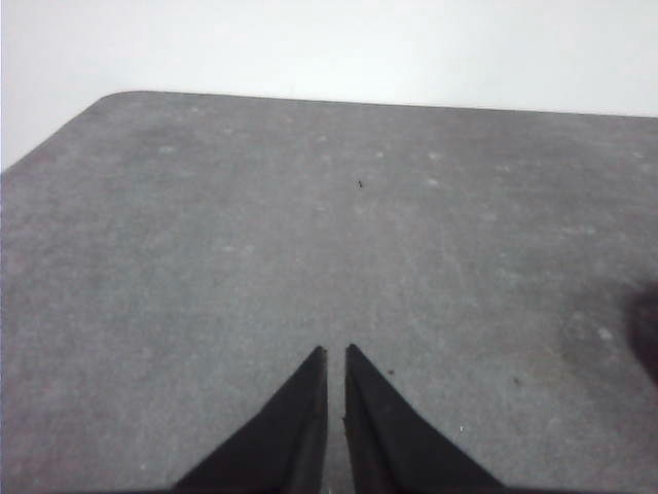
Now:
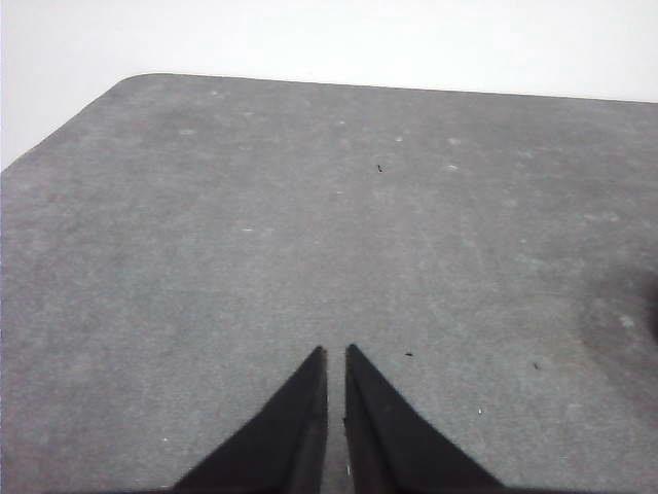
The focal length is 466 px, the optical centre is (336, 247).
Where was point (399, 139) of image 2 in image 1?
[379, 154]
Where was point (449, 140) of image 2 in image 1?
[429, 155]
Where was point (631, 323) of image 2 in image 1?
[609, 336]
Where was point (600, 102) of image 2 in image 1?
[576, 116]
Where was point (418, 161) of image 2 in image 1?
[399, 176]
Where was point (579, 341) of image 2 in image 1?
[558, 354]
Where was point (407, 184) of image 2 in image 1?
[388, 200]
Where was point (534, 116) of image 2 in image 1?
[511, 131]
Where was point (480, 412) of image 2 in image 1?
[462, 429]
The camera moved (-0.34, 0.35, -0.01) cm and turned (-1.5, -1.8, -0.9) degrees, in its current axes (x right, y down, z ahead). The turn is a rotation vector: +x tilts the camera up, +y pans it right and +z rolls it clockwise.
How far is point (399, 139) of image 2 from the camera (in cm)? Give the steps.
In image 1: (379, 154)
Lens distortion: small
Without the rotation = (379, 154) rotated by (1.5, 1.8, 0.9) degrees = (396, 142)
Shift in x = 396 - 399 = -3 px, too small to triangulate
Estimated depth ≈ 54.1 cm
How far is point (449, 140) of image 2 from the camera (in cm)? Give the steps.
In image 1: (429, 155)
Lens distortion: small
Without the rotation = (429, 155) rotated by (1.5, 1.8, 0.9) degrees = (446, 143)
Shift in x = 446 - 449 = -3 px, too small to triangulate
Estimated depth ≈ 54.6 cm
